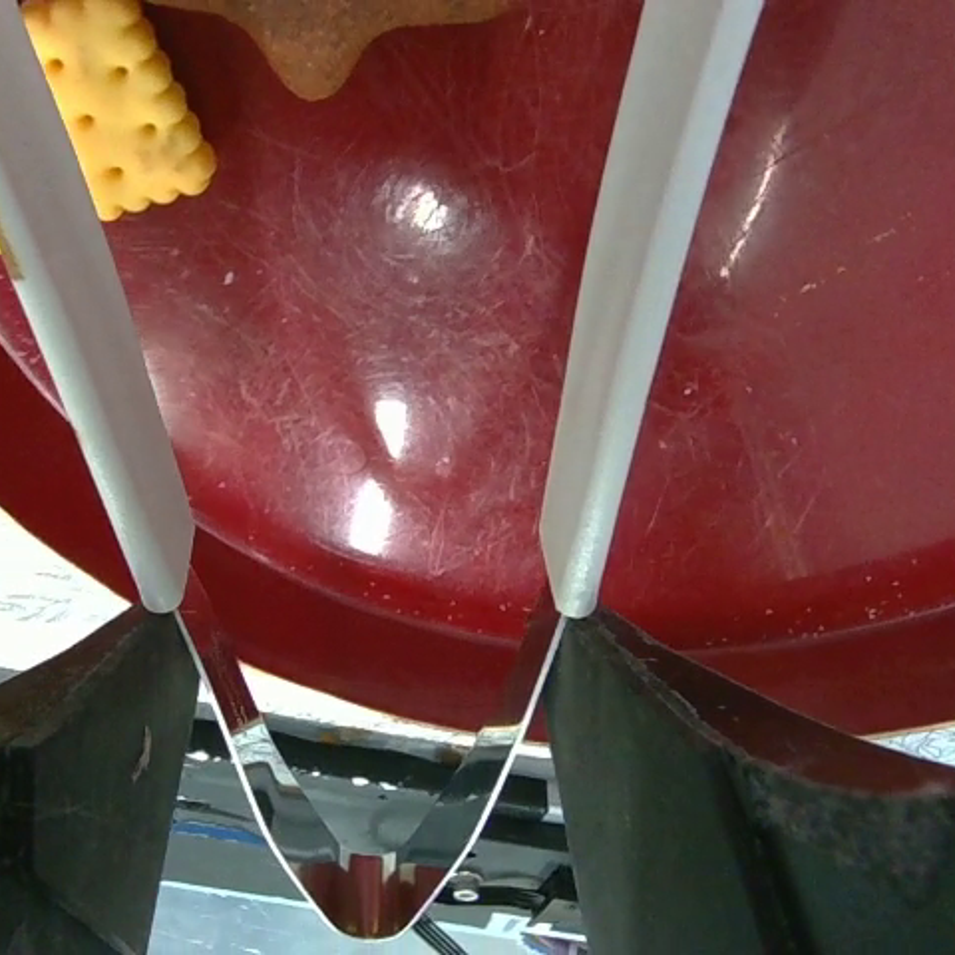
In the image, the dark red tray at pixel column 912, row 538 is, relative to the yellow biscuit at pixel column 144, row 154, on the right.
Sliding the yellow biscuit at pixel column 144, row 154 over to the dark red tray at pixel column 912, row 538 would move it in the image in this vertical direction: down.
